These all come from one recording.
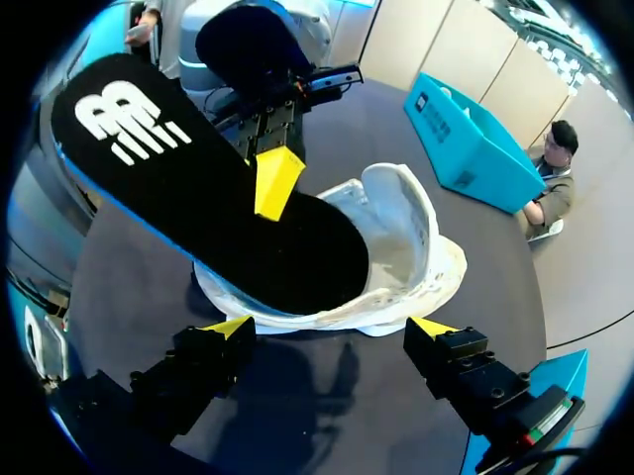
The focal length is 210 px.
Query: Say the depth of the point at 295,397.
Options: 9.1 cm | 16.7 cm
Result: 16.7 cm
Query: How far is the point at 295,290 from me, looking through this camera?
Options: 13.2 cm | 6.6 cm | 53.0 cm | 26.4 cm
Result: 13.2 cm
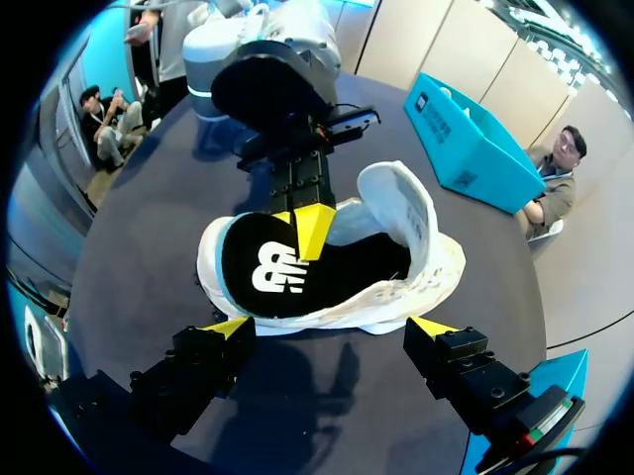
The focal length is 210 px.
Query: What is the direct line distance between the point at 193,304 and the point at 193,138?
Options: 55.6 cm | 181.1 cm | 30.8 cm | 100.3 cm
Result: 30.8 cm
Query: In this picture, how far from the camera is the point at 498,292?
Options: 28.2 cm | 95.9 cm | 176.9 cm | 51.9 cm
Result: 28.2 cm
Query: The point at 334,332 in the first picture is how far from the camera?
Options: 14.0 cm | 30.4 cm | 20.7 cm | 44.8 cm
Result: 20.7 cm
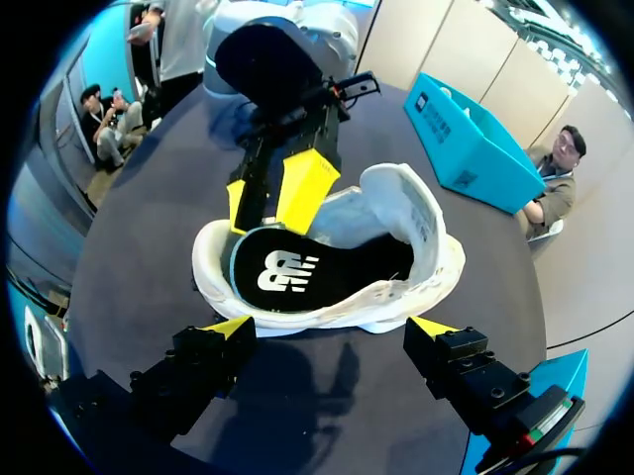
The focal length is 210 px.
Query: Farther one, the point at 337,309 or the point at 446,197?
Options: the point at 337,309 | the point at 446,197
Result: the point at 446,197
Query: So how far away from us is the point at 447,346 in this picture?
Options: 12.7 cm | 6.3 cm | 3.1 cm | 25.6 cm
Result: 6.3 cm
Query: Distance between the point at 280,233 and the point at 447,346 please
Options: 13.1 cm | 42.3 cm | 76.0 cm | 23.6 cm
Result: 13.1 cm
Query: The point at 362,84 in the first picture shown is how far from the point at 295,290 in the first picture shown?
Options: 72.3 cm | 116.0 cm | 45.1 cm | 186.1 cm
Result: 72.3 cm
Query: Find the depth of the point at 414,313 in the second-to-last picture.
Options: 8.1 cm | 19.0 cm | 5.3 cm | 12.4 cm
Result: 19.0 cm
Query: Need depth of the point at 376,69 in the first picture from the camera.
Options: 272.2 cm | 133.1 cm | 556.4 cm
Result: 133.1 cm
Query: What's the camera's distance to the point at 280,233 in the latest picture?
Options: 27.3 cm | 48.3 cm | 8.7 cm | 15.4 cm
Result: 15.4 cm
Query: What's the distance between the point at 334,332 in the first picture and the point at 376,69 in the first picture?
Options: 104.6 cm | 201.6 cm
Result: 201.6 cm
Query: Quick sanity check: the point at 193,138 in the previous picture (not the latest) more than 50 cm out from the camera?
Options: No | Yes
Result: No
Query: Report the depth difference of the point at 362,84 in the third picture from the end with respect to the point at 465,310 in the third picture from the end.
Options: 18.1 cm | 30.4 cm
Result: 30.4 cm
